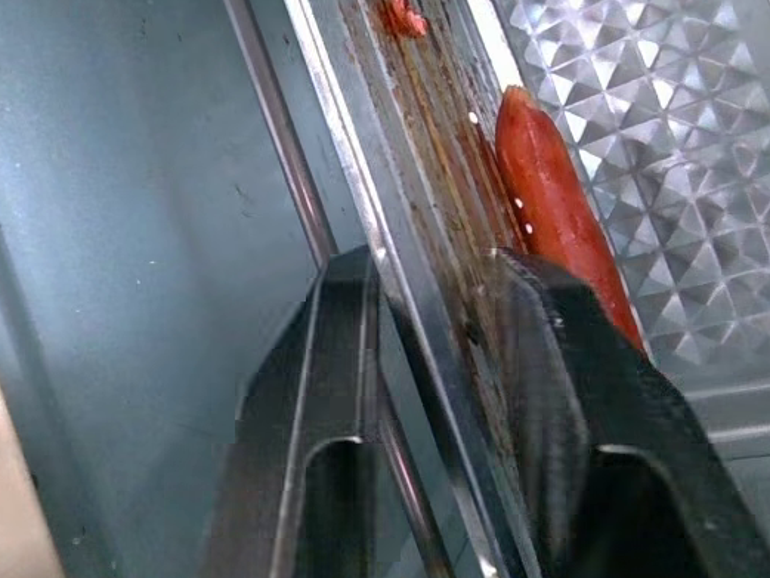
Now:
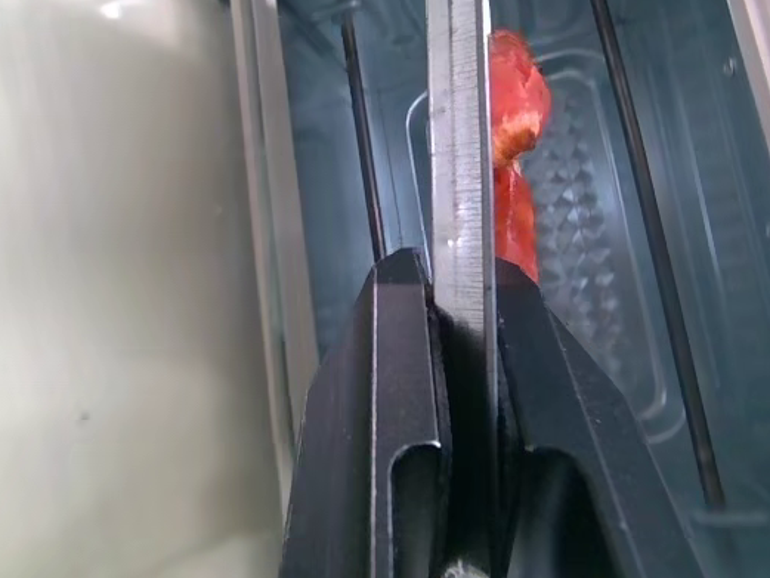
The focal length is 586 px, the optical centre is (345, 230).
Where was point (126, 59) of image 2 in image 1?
out of view
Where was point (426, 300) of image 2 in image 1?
on the gripper
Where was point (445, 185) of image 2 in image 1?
moved
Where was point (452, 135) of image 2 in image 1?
moved
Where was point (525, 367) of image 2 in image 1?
on the gripper
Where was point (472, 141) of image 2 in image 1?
moved
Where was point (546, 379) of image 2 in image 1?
on the gripper
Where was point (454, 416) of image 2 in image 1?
on the gripper
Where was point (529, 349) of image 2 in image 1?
on the gripper
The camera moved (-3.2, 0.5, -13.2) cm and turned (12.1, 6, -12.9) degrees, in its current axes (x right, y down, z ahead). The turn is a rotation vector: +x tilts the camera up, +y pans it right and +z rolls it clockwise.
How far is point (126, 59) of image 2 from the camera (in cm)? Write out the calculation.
Match in image 1: out of view, so can't triangulate
Depth by eye ~ 21.4 cm
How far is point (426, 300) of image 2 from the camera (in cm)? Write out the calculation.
Match in image 1: it moves with the camera, so can't triangulate
Depth by eye ~ 7.3 cm
